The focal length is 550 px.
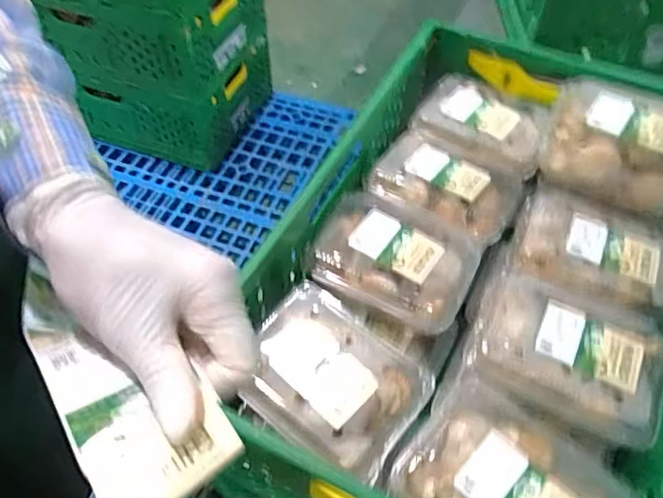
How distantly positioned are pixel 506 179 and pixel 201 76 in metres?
0.860

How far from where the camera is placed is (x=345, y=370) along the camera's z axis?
0.503 meters

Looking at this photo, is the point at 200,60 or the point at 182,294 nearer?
the point at 182,294

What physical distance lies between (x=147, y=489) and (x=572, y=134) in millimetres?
596

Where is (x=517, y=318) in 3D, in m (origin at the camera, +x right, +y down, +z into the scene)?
(0.183, 0.068, 0.548)

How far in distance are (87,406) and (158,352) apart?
3.6 cm

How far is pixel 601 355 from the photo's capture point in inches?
20.89

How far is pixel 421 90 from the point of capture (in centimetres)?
80.6

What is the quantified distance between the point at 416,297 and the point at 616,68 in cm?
41.6

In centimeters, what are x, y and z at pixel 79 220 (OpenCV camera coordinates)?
(-11.2, -1.3, 24.0)

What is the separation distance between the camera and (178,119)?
4.599 ft

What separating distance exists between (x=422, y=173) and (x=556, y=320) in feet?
0.747

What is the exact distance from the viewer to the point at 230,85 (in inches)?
55.86

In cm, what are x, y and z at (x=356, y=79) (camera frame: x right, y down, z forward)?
(9.2, -64.2, 206.1)

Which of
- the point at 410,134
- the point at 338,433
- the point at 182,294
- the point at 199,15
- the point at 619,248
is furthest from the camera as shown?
the point at 199,15

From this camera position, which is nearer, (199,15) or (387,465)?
(387,465)

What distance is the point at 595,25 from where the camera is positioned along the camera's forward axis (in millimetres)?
725

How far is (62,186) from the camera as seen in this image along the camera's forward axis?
0.242 meters

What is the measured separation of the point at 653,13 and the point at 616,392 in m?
0.509

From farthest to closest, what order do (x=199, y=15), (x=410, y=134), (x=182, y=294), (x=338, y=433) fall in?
1. (x=199, y=15)
2. (x=410, y=134)
3. (x=338, y=433)
4. (x=182, y=294)

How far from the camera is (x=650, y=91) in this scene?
0.675 metres

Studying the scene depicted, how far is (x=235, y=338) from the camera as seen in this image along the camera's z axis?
23.6 centimetres

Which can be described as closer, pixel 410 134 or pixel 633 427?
pixel 633 427
